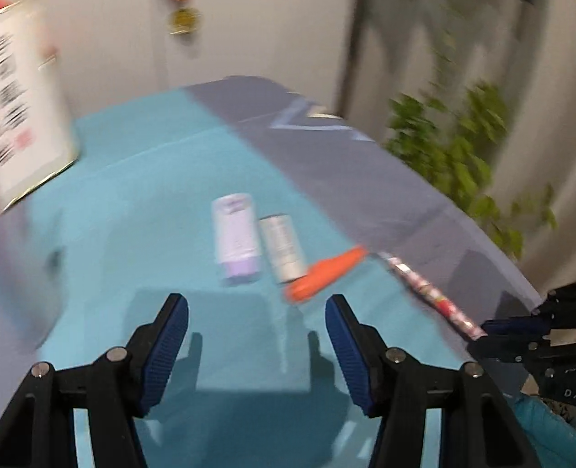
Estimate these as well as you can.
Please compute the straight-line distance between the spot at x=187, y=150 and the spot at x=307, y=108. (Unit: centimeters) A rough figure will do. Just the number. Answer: 19
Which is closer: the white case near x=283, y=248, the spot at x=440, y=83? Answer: white case near x=283, y=248
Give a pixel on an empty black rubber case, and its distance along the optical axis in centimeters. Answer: not in the image
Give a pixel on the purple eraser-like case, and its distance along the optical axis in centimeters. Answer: x=237, y=236, 19 centimetres
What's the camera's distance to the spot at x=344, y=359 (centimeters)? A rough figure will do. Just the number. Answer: 9
